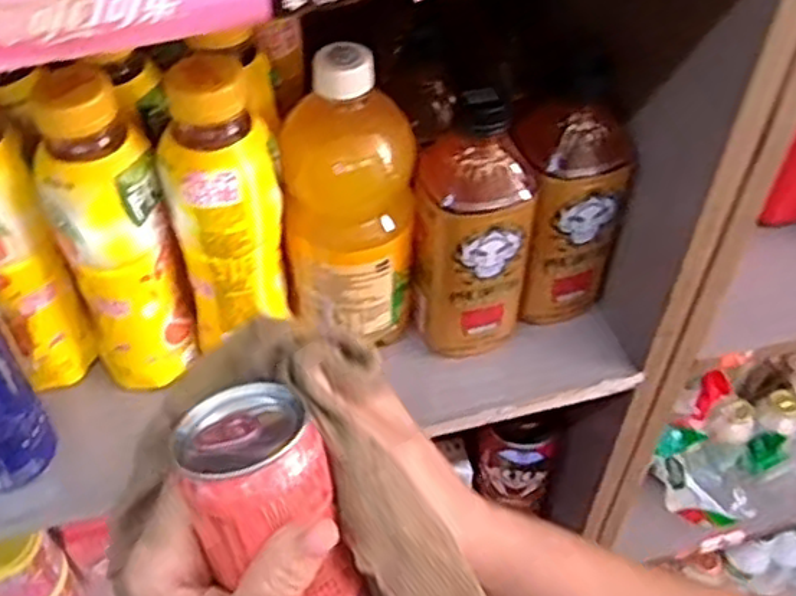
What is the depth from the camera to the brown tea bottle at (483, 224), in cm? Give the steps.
Opposite edges: (479, 89), (471, 356)
True size across the view ≈ 16.2 cm
Size in the image = √((479 - 471)² + (356 - 89)²) = 267 px
Focal length ≈ 830 px
Distance from the camera = focal length · true size / size in the image = 830 · 16.2 / 267 = 50.4 cm
